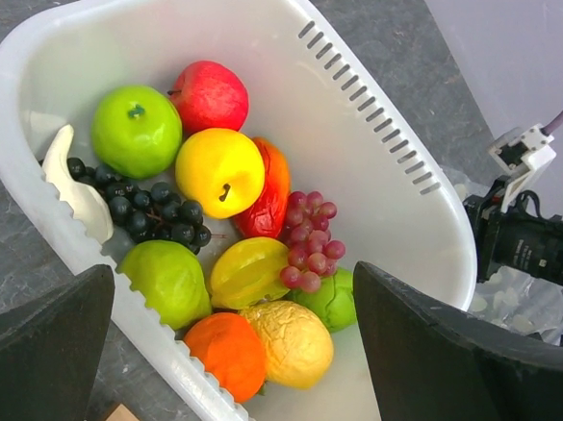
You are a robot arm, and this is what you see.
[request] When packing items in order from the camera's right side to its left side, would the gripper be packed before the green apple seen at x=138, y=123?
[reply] Yes.
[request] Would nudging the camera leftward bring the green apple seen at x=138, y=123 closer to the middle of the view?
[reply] Yes.
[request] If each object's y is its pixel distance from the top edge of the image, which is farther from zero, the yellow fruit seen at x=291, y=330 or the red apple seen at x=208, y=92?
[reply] The yellow fruit.
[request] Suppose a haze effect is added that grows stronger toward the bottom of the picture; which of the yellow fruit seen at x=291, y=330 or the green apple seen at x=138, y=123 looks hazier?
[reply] The yellow fruit.
